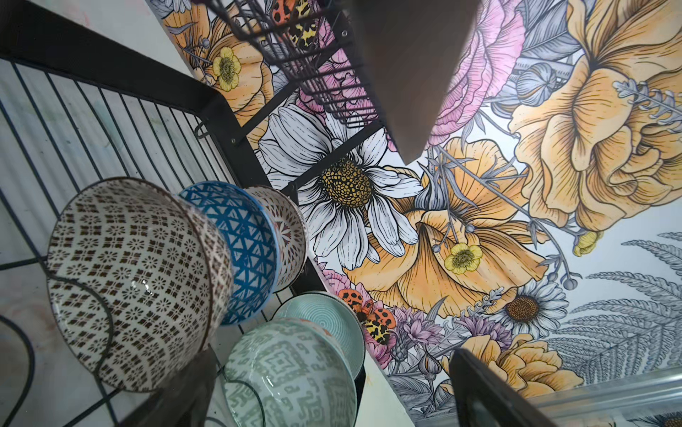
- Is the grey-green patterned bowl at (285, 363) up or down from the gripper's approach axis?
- Down.
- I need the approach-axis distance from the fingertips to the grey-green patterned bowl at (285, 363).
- 4.0 inches.
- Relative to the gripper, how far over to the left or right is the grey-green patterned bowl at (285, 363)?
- Left 1.9 inches.
